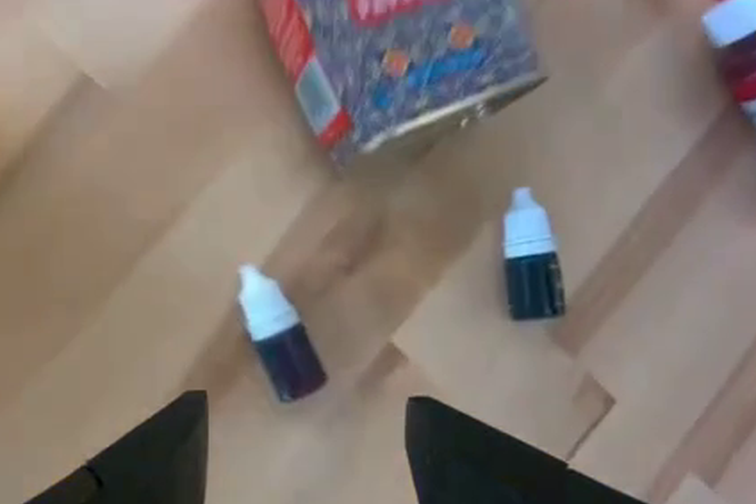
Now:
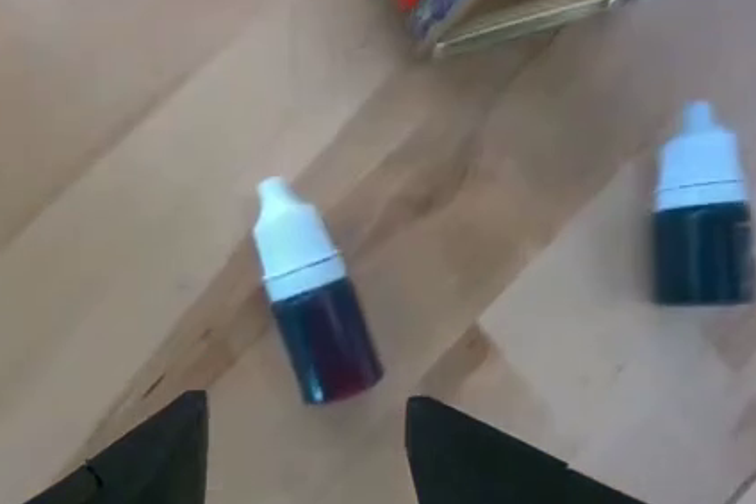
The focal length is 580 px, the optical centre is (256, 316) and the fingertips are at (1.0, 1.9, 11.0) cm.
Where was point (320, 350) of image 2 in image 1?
[285, 369]
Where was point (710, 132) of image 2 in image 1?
[530, 208]
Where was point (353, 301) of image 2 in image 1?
[305, 337]
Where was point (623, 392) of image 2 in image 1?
[494, 379]
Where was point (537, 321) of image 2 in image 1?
[432, 336]
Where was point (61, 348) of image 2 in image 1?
[124, 381]
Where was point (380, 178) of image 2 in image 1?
[319, 255]
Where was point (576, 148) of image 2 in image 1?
[449, 222]
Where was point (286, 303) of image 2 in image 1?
[262, 342]
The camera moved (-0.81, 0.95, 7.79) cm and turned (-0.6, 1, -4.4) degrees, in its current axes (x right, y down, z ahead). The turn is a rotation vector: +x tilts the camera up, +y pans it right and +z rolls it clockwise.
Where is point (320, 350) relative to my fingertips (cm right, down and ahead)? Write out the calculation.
Same point in image 1: (285, 369)
Lens distortion: small
Without the rotation = (285, 369) rotated by (0.6, -1, 4.4) degrees = (271, 365)
Shift in x = 271 - 320 = -49 px
Pixels from centre = 271 - 256 = 15 px
Depth = (focal length * move right - pixels from centre * move ahead) / shift = (580 * (-0.81) - 15 * 7.79) / (-49) = (-469.8 - 116.85) / (-49) = -586.65 / (-49) = 12.0 cm
Right of the camera = (x - centre x) * depth / focal length = (320 - 256) * 12.0 / 580 = 1.3 cm
Down from the camera = (y - centre y) * depth / focal length = (350 - 316) * 12.0 / 580 = 0.7 cm
Offset = (right, down, depth) - fingertips = (1.3, 0.7, 12.0) - (1.0, 1.9, 11.0) = (0.3, -1.2, 1.0) cm
Between the fingers? maybe
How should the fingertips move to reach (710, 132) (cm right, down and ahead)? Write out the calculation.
Same point in image 1: (530, 208)
Lens distortion: small
Without the rotation = (530, 208) rotated by (0.6, -1, 4.4) degrees = (526, 223)
Shift in x = 526 - 710 = -184 px
Pixels from centre = 526 - 256 = 270 px
Depth = (focal length * move right - pixels from centre * move ahead) / shift = (580 * (-0.81) - 270 * 7.79) / (-184) = (-469.8 - 2103.3) / (-184) = -2573.1 / (-184) = 14.0 cm
Right of the camera ≈ 11.1 cm
Down from the camera ≈ -4.5 cm
Offset = (right, down, depth) - fingertips = (11.1, -4.5, 14.0) - (1.0, 1.9, 11.0) = (10.1, -6.4, 3.0) cm
Between the fingers? no
